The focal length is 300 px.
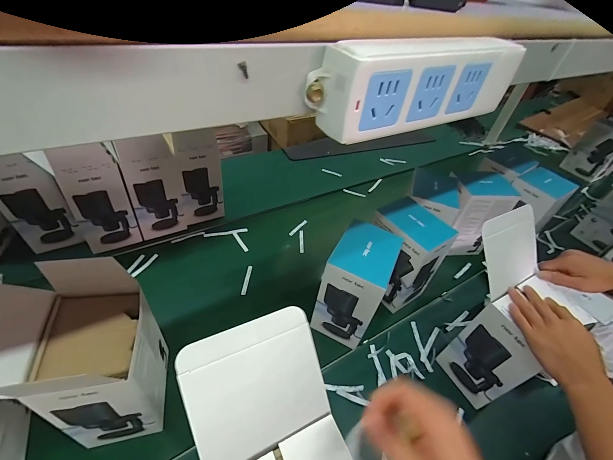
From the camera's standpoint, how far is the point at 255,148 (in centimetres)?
158.1

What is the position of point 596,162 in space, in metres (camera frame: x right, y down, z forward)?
(1.273, -0.294, 1.316)

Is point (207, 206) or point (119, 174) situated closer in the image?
point (119, 174)

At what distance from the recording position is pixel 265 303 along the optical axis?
2.655ft

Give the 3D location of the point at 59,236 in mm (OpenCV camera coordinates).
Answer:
(-618, 16, 751)

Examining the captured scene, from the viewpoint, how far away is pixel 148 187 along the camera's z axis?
735 mm

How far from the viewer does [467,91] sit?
0.221 m

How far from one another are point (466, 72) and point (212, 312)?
70.9cm

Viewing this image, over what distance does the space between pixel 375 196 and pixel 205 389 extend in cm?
92.1

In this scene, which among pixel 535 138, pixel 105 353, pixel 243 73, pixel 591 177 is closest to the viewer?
pixel 243 73

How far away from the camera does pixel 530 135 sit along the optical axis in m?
1.683

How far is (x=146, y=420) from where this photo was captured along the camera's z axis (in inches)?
18.75

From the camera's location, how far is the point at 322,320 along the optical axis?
0.667m

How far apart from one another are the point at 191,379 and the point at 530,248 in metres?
0.609

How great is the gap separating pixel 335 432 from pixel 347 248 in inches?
11.93

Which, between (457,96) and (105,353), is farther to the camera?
(105,353)

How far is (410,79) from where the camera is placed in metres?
0.182

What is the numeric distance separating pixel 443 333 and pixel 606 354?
39.9 cm

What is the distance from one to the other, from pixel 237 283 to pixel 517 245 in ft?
2.029

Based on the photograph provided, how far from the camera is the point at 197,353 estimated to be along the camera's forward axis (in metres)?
0.315

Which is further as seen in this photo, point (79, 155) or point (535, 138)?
point (535, 138)

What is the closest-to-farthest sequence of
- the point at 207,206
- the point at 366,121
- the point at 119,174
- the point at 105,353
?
the point at 366,121, the point at 105,353, the point at 119,174, the point at 207,206

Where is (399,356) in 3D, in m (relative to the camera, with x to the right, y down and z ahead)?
(0.209, 0.283, 0.672)
